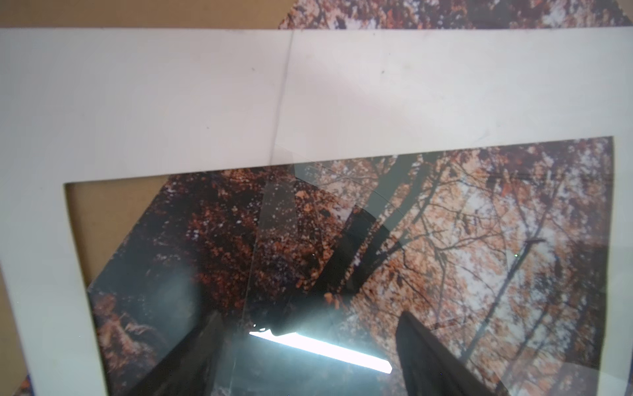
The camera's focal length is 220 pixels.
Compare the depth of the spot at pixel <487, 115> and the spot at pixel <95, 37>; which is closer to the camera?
the spot at pixel <95, 37>
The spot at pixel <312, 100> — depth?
approx. 9.7 cm
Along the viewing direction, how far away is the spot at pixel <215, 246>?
approx. 9.7 cm
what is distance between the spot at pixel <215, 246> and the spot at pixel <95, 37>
approx. 8.7 cm
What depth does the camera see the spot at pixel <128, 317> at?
approx. 9.4 cm
